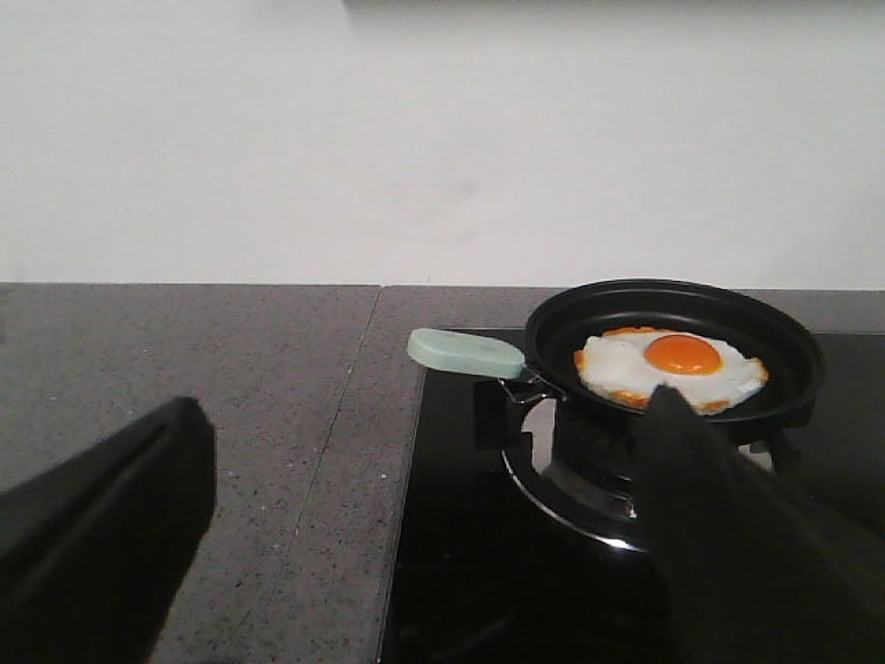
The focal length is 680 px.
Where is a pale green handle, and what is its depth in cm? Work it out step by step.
Position in the image: (437, 349)
Edges: (408, 345), (525, 362)
Apparent size = √((525 - 408)² + (362 - 345)²) = 118 px
Real size ≈ 6.3 cm
Distance from the camera = focal length × real size / apparent size = 680 × 6.3 / 118 = 36.3 cm
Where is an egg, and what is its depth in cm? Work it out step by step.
Position in the image: (625, 363)
Edges: (575, 361), (766, 378)
Apparent size = √((766 - 575)² + (378 - 361)²) = 192 px
Real size ≈ 10.7 cm
Distance from the camera = focal length × real size / apparent size = 680 × 10.7 / 192 = 37.9 cm
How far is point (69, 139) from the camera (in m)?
0.637
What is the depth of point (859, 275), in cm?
66.1
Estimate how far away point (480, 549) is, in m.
0.369
